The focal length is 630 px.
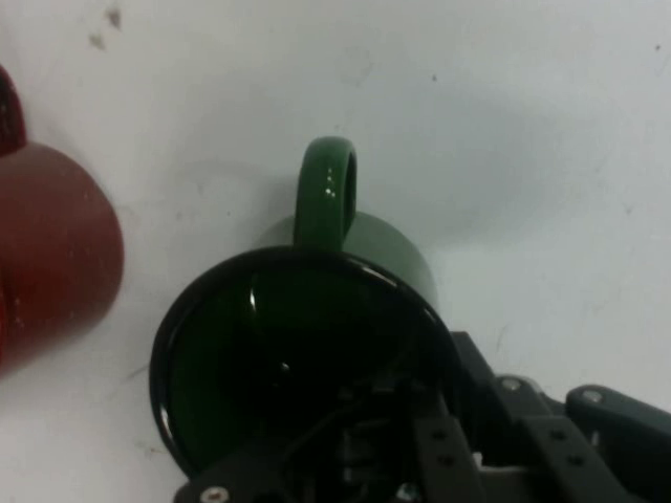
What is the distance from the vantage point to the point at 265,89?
0.830 feet

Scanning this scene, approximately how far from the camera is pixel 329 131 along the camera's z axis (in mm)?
252

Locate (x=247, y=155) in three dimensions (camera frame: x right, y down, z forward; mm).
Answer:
(-36, -39, 259)

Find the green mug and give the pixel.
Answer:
(305,357)

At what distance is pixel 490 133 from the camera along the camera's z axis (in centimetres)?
24.4

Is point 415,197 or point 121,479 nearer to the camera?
point 415,197

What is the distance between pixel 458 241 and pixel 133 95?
145 mm

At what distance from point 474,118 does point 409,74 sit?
0.099 feet

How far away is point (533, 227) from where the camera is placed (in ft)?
0.814

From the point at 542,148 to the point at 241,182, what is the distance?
11.9 centimetres

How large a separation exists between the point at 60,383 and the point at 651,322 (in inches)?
10.03

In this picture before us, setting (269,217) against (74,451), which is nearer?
(269,217)

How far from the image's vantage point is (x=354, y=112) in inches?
9.83

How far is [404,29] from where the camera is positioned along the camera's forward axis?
0.791 ft

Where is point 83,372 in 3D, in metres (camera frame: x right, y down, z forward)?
(-0.115, 0.055, 0.290)

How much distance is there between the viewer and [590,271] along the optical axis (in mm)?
249

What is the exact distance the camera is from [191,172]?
0.264m

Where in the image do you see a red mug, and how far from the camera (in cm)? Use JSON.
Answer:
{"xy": [52, 253], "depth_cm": 22.9}
